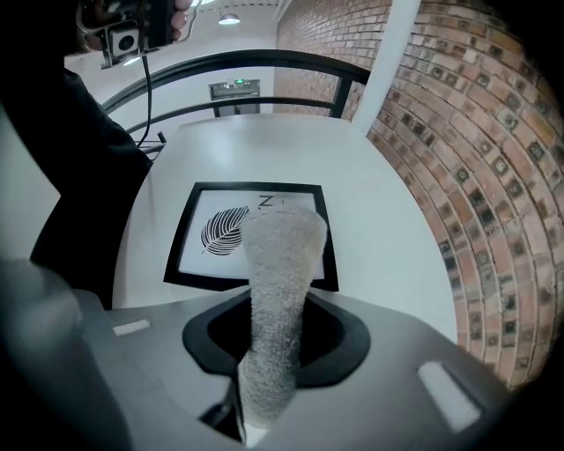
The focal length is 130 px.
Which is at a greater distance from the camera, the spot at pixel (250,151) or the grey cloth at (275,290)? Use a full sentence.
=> Measured from the camera, the farther of the spot at pixel (250,151) and the grey cloth at (275,290) is the spot at pixel (250,151).
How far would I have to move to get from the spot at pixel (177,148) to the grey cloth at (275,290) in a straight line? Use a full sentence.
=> Between the spot at pixel (177,148) and the grey cloth at (275,290), the distance is 37.7 centimetres.
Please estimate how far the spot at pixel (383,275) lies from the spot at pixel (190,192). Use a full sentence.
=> In the real scene, the spot at pixel (383,275) and the spot at pixel (190,192) are separated by 31.5 centimetres, point to point.
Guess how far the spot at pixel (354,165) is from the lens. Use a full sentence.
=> The depth of the spot at pixel (354,165) is 25.6 centimetres.
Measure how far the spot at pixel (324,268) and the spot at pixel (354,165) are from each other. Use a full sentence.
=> Measured in 3D, the distance from the spot at pixel (324,268) to the spot at pixel (354,165) is 23.8 centimetres.
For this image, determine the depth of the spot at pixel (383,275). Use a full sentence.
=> The range from the camera to the spot at pixel (383,275) is 14.9 centimetres.
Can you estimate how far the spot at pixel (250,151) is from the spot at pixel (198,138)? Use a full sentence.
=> The spot at pixel (198,138) and the spot at pixel (250,151) are 16.3 centimetres apart.
